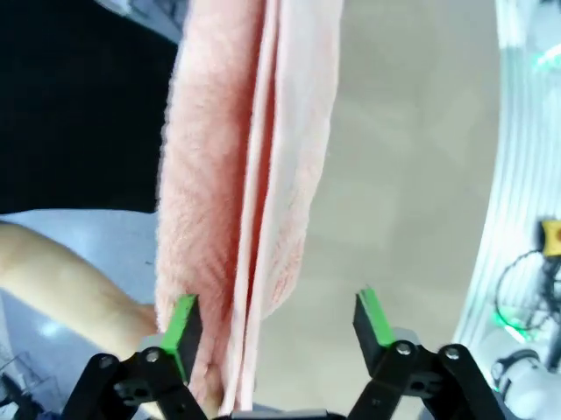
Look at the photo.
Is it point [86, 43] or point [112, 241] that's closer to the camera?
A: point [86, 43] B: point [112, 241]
A
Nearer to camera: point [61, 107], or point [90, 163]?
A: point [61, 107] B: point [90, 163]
A
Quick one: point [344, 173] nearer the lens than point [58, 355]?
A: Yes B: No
A
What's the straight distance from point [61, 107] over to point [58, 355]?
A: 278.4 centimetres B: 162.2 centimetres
A
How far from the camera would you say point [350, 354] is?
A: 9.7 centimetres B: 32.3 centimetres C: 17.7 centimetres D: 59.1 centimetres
D
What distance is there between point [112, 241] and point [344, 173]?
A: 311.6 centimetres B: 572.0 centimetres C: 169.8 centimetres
C
